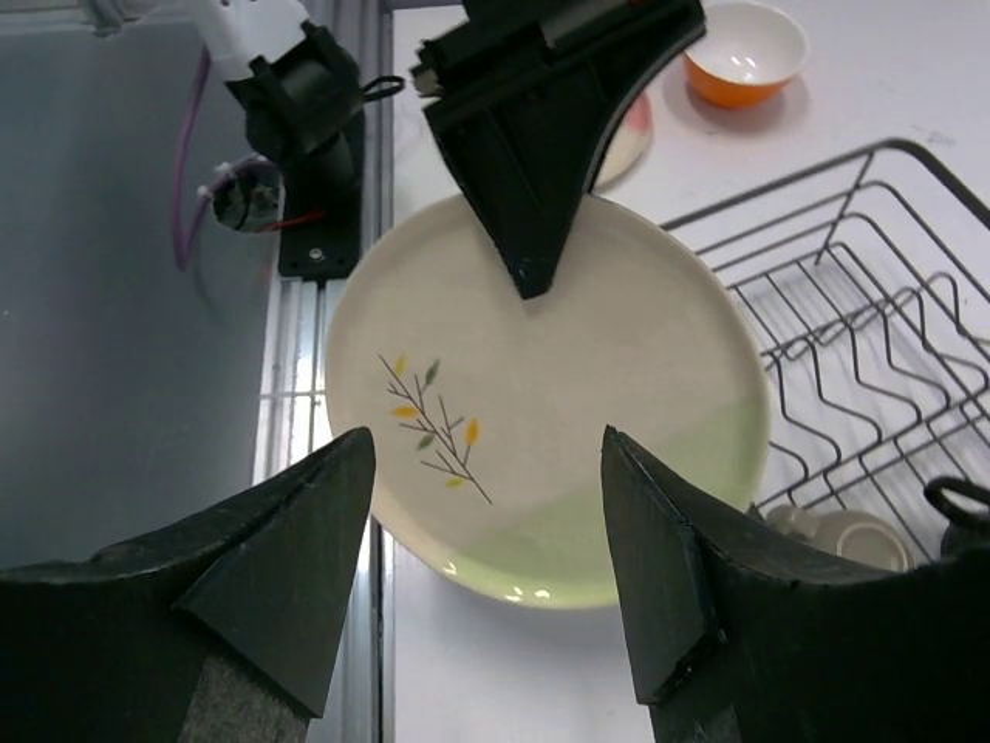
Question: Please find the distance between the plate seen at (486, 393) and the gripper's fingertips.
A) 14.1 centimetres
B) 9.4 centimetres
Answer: A

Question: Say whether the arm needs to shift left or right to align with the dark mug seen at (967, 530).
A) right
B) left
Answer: A

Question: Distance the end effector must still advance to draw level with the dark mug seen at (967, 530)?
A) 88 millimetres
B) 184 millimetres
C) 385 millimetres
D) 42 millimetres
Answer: A

